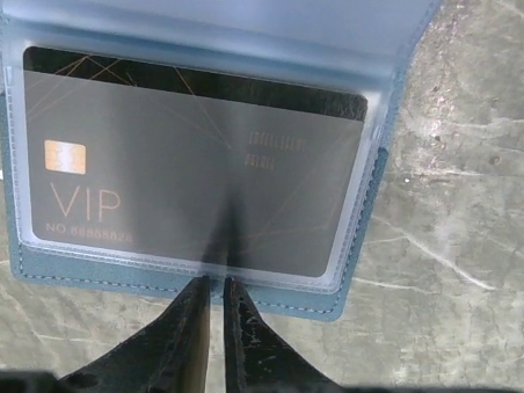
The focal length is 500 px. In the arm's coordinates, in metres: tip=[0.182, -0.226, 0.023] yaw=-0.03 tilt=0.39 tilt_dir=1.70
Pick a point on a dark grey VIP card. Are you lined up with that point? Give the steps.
Dark grey VIP card: pixel (193, 162)
Where the gripper would land: (222, 260)
Gap right in the picture ≈ -0.006 m
Gap up in the picture ≈ 0.040 m
Picture right, in the arm's axes = (cos(yaw), sin(yaw)) = (cos(-0.03), sin(-0.03)) = (1.000, -0.030)
Picture up, in the arm's axes = (-sin(yaw), cos(yaw)) = (0.030, 1.000)
Move = gap right * picture right + gap up * picture up = -0.006 * (1.000, -0.030) + 0.040 * (0.030, 1.000) = (-0.005, 0.040) m
Target = tip + move = (0.182, -0.226) + (-0.005, 0.040) = (0.177, -0.186) m
Length of the move = sqrt((-0.005)^2 + 0.040^2) = 0.040 m
Lined up (within 0.02 m)? 0.040 >= 0.02, so no
